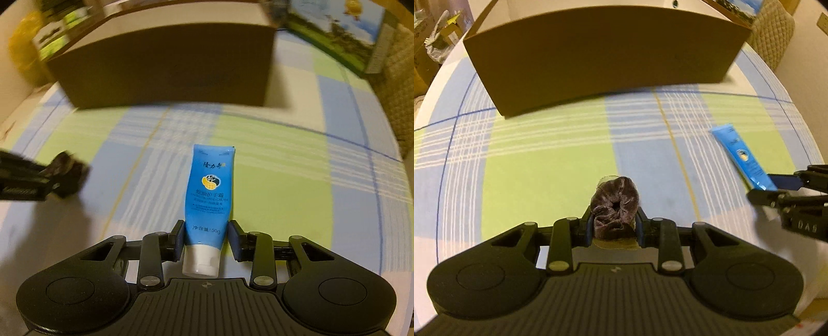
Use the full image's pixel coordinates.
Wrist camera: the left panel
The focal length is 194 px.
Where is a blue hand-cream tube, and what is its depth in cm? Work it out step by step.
Position in the image: (209, 196)
Edges: (184, 209), (230, 212)
Size in pixels = √((230 - 184)² + (212 - 209)²) = 46 px
Real size ≈ 3.7 cm
Distance from the camera = focal length × real size / size in pixels = 194 × 3.7 / 46 = 15.6 cm
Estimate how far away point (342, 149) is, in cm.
21.2
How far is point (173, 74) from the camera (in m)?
0.21
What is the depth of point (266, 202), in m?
0.19
